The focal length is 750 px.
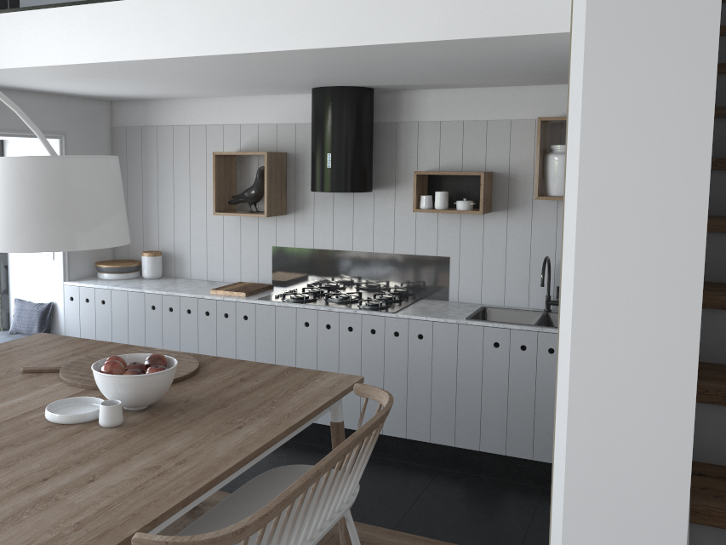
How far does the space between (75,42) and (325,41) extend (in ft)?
4.54

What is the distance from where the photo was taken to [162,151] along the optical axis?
228 inches

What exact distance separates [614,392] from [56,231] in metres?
1.69

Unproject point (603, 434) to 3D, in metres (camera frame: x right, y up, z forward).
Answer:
(0.36, -0.25, 1.18)

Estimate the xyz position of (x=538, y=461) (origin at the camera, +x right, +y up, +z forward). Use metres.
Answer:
(1.00, -1.08, 4.41)

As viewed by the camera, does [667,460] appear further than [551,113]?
No

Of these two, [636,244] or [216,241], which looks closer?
[636,244]

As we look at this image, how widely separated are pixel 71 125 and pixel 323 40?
3161 mm

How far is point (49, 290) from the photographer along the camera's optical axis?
5.68m

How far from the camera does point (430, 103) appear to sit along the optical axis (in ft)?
16.3

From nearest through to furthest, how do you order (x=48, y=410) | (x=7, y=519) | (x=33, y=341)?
(x=7, y=519) < (x=48, y=410) < (x=33, y=341)

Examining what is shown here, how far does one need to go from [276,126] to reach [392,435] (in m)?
2.32

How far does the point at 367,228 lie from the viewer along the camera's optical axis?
5.23 metres

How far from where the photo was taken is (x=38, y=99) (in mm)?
5231

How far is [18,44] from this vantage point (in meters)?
3.78

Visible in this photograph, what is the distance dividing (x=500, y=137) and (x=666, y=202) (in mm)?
3815

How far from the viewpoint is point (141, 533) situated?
1748 millimetres

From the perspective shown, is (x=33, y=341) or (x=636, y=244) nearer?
(x=636, y=244)

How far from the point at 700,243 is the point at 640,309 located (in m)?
0.12

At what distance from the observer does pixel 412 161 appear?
5048 millimetres

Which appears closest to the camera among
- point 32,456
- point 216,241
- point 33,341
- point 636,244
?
point 636,244

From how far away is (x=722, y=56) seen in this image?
10.7 feet

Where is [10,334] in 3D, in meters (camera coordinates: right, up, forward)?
(-2.73, -0.48, 5.70)
